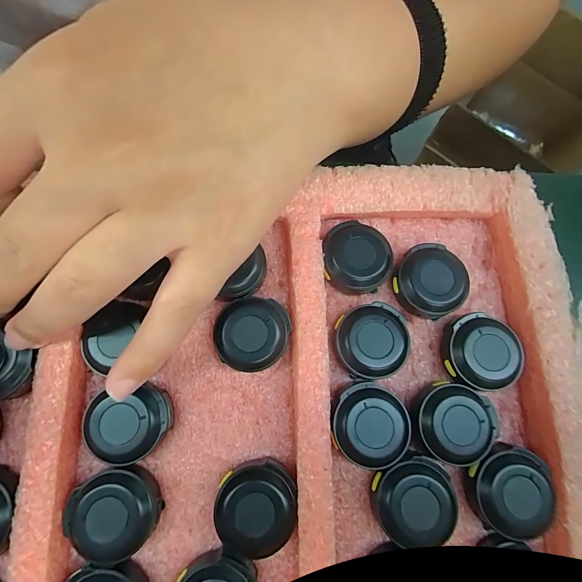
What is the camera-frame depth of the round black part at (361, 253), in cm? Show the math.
Opposite edges: (356, 220), (356, 295)
True size across the line of sight ≈ 3.2 cm
Apparent size = 295 - 220 = 75 px
Focal length ≈ 340 px
Depth = focal length × true size / apparent size = 340 × 3.2 / 75 = 14.5 cm
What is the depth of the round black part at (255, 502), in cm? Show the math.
Opposite edges: (256, 458), (256, 560)
True size across the line of sight ≈ 3.7 cm
Apparent size = 560 - 458 = 102 px
Depth = focal length × true size / apparent size = 340 × 3.7 / 102 = 12.3 cm
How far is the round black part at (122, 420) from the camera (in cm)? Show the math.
Opposite edges: (82, 422), (173, 422)
True size across the line of sight ≈ 3.5 cm
Apparent size = 173 - 82 = 91 px
Depth = focal length × true size / apparent size = 340 × 3.5 / 91 = 13.1 cm
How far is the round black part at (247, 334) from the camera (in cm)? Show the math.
Opposite edges: (212, 333), (290, 333)
True size across the line of sight ≈ 3.2 cm
Apparent size = 290 - 212 = 78 px
Depth = focal length × true size / apparent size = 340 × 3.2 / 78 = 13.9 cm
